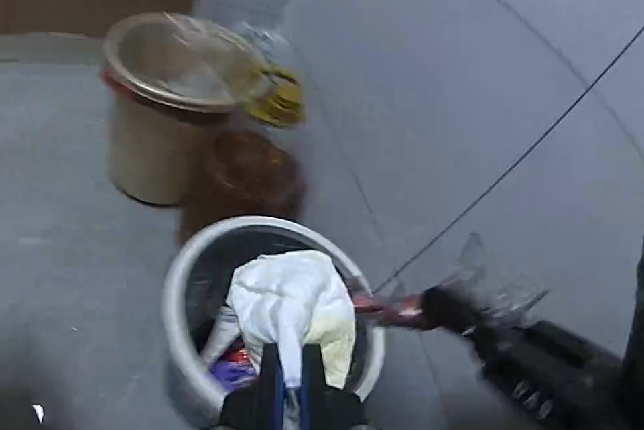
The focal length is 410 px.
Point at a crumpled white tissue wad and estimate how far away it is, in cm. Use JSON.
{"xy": [291, 305], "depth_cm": 13.0}
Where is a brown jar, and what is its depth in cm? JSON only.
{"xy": [248, 177], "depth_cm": 57.2}
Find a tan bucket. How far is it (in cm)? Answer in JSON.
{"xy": [158, 118], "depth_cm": 55.8}
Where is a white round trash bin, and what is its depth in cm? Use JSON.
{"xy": [180, 286], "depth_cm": 39.3}
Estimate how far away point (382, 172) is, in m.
0.497
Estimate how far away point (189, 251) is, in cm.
41.4
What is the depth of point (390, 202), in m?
0.486
